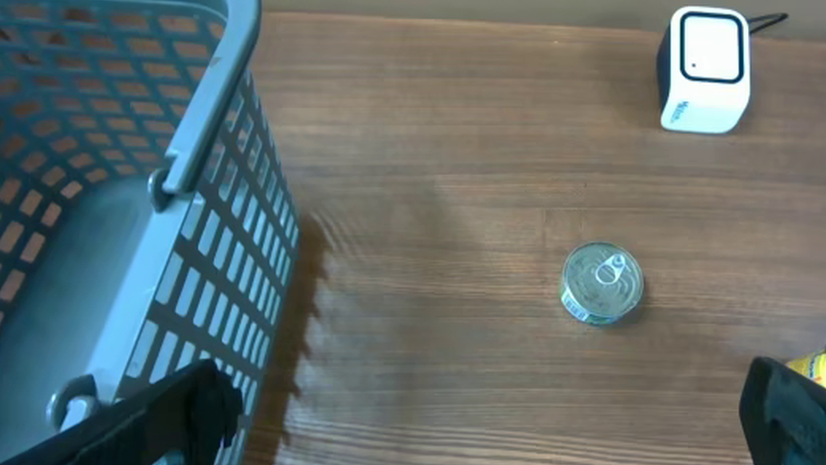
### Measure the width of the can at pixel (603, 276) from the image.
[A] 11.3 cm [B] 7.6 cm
B

